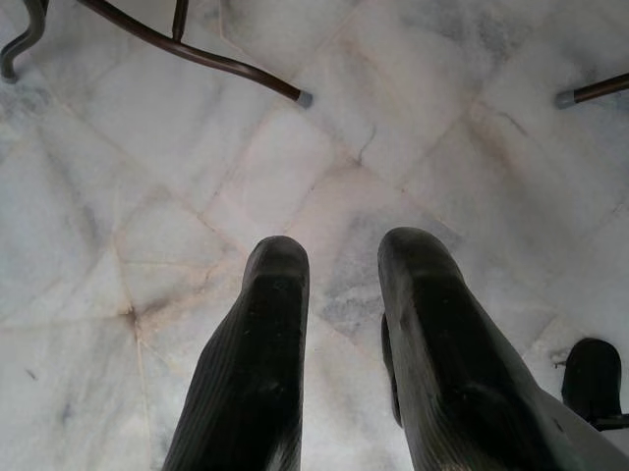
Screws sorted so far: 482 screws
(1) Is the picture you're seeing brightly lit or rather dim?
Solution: Rather dim, with soft light.
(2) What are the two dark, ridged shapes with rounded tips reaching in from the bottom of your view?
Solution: They look like the fingers of your own gripper.
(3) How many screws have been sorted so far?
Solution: 482 screws
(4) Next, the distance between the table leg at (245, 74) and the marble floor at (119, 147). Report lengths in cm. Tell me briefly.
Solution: My estimate is 31.1 cm.
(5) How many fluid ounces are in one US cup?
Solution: There are 8 US fluid ounces in one US cup.
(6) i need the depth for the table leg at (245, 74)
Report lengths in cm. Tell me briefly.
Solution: 63.2 cm or so.
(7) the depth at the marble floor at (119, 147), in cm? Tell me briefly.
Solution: The marble floor at (119, 147) sits about 76.8 cm away.
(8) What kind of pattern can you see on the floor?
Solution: The floor has a marbled pattern with irregular veins and cloudy patches.
